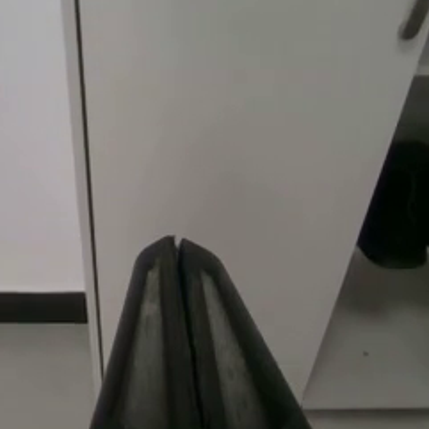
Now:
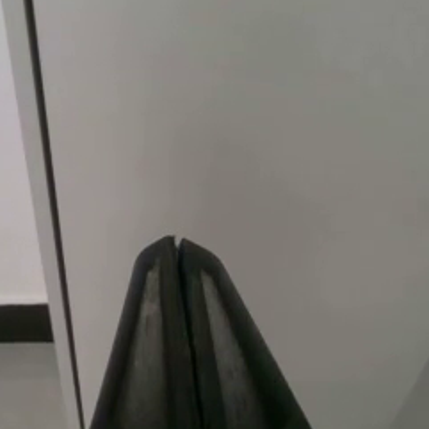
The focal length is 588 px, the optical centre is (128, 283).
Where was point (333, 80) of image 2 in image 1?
[255, 166]
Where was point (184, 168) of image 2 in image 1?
[176, 209]
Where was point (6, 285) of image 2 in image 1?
[42, 277]
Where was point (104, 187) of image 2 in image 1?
[131, 219]
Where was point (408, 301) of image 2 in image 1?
[313, 287]
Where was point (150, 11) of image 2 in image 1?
[159, 134]
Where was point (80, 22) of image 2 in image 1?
[123, 138]
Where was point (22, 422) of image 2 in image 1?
[54, 381]
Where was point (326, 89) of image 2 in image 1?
[252, 170]
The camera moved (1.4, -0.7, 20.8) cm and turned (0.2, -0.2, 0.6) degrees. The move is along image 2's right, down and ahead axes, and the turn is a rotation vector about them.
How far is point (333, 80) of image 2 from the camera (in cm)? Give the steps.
In image 1: (255, 166)
Lens distortion: small
Without the rotation = (255, 166) rotated by (-0.2, 0.2, -0.6) degrees = (256, 167)
Shift in y = 167 - 80 = 87 px
Pixels from centre = 167 - 283 = -116 px
Depth = (focal length · move down - pixels from centre · move ahead) / shift = (588 · (-0.7) - (-116) · 20.8) / 87 = (-411.6 - (-2412.8)) / 87 = 2001.2 / 87 = 23.0 cm
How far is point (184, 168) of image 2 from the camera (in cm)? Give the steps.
In image 1: (176, 209)
Lens distortion: small
Without the rotation = (176, 209) rotated by (-0.2, 0.2, -0.6) degrees = (177, 211)
Shift in y = 211 - 168 = 43 px
Pixels from centre = 211 - 283 = -72 px
Depth = (focal length · move down - pixels from centre · move ahead) / shift = (588 · (-0.7) - (-72) · 20.8) / 43 = (-411.6 - (-1497.6)) / 43 = 1086 / 43 = 25.3 cm
